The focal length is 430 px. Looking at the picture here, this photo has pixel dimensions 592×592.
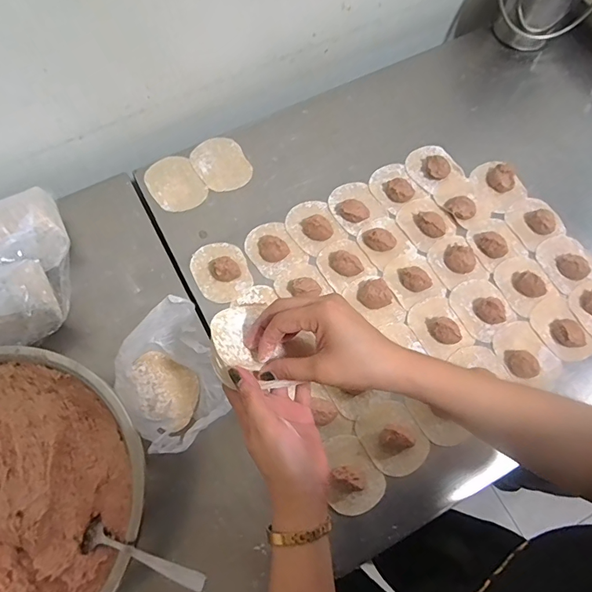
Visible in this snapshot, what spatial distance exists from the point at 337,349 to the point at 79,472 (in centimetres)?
28.0

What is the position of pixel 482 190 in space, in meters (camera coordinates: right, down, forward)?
(0.282, -0.157, 0.646)

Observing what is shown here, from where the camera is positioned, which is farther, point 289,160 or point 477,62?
point 477,62

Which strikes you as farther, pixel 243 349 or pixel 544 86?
pixel 544 86

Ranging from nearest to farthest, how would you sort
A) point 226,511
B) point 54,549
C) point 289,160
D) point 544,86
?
point 54,549 < point 226,511 < point 289,160 < point 544,86

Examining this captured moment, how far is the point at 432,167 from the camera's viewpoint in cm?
64.2

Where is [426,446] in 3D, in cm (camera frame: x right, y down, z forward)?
(16.2, 18.7, 51.6)

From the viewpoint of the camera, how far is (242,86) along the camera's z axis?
0.667 metres

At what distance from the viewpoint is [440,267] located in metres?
0.600

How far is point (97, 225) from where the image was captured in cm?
62.0

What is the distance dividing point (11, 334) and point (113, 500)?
0.232 meters

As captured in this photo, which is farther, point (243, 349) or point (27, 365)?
point (27, 365)

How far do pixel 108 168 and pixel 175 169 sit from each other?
0.100 m

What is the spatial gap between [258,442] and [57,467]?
21.5cm

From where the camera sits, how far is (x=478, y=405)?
32.7cm

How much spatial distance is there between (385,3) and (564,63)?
33.1cm

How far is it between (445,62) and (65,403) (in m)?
0.744

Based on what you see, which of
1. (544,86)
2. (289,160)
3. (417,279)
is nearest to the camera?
(417,279)

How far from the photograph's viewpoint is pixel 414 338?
56.9 cm

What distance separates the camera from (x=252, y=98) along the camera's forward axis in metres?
0.690

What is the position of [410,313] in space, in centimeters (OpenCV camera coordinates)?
(15.7, 2.6, 58.2)

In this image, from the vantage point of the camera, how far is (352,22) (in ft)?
2.192

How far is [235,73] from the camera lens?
0.646 m
